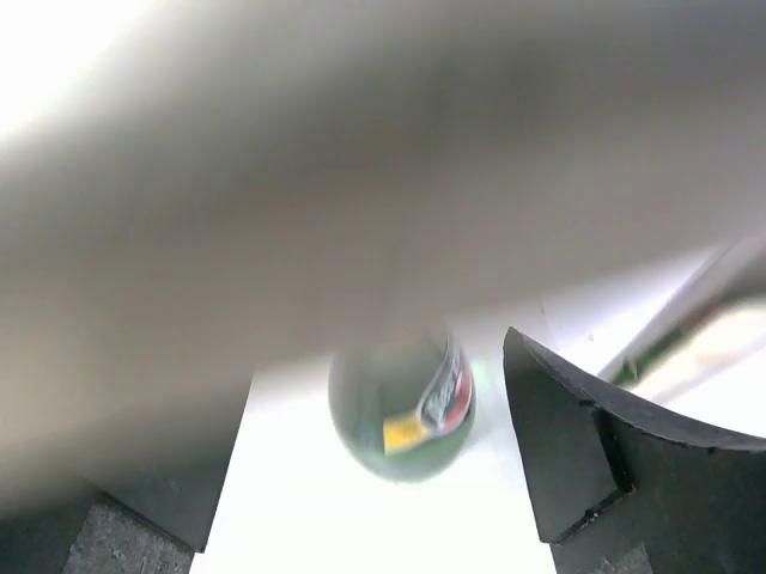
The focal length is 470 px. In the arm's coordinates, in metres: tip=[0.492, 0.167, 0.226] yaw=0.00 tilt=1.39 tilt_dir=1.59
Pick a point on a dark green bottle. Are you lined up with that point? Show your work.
Dark green bottle: at (402, 395)
Spot straight below the gripper: (407, 436)
Error right in the image ~ 0.007 m
Error up in the image ~ -0.011 m, after correcting for the viewing angle (in raw pixels, the point is above the landing spot)
Image right, in the arm's axes = (cos(yaw), sin(yaw)) = (cos(0.00), sin(0.00)) = (1.000, 0.000)
Image up, in the arm's axes = (-sin(yaw), cos(yaw)) = (0.000, 1.000)
Move = error right * image right + error up * image up = 0.007 * (1.000, 0.000) + (-0.011) * (0.000, 1.000) = (0.007, -0.011) m
Goal = tip + move = (0.492, 0.167) + (0.007, -0.011) = (0.499, 0.156) m
Distance to move = sqrt(0.007**2 + (-0.011)**2) = 0.013 m
Lined up (within 0.02 m)? 0.013 < 0.02, so yes
